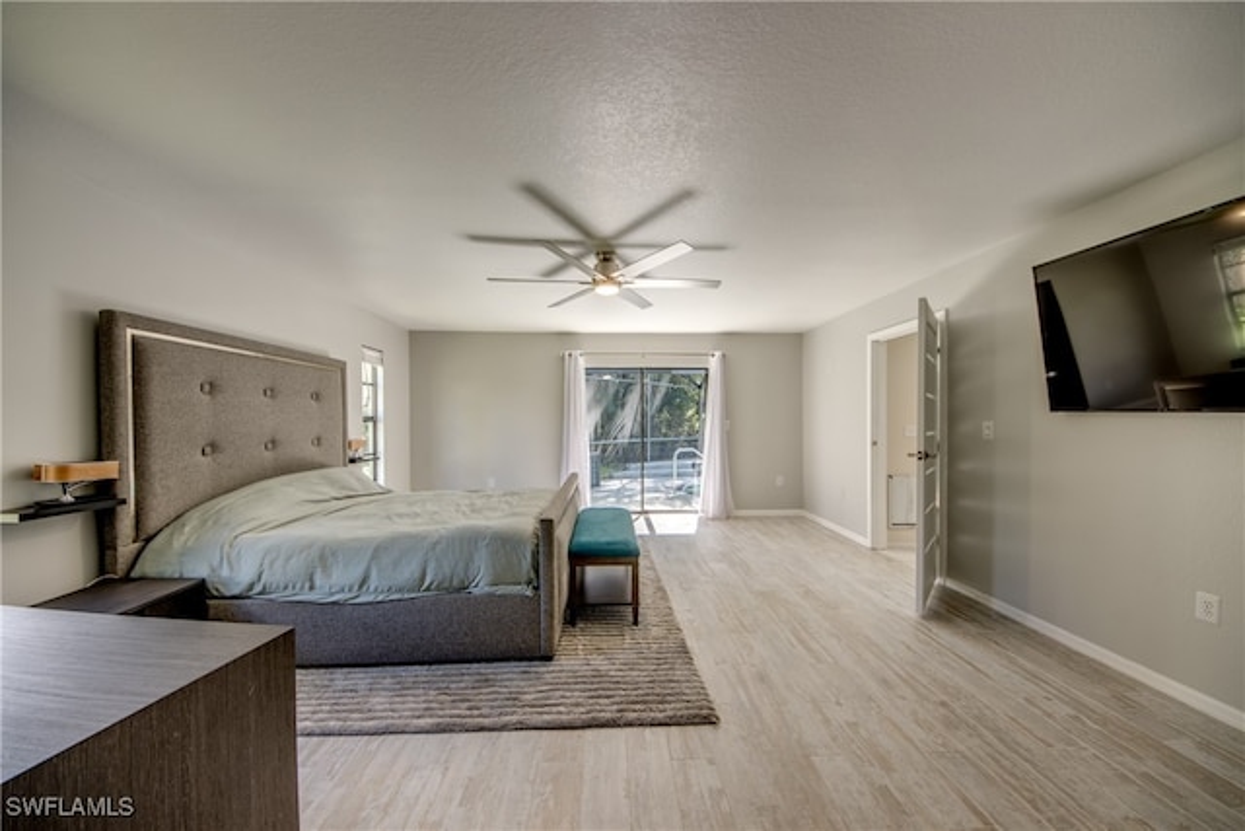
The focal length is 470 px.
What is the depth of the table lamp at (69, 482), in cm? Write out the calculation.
Edges: (32, 478), (120, 475)
Physical span ~ 34.6 cm
Apparent span = sqrt((120 - 32)**2 + (478 - 475)**2) = 88 px
Depth = focal length * physical span / apparent span = 470 * 34.6 / 88 = 184.8 cm
